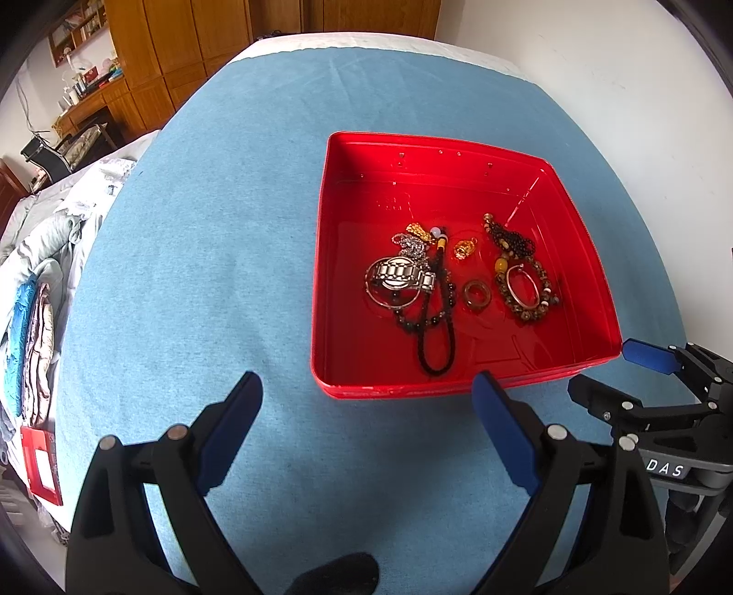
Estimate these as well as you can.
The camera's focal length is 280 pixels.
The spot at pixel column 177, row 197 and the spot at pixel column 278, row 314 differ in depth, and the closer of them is the spot at pixel column 278, row 314.
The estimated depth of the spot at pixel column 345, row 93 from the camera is 387 mm.
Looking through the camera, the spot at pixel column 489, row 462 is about 185 mm away.
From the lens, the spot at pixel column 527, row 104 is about 471 mm away.
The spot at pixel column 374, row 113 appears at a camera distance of 359 mm.
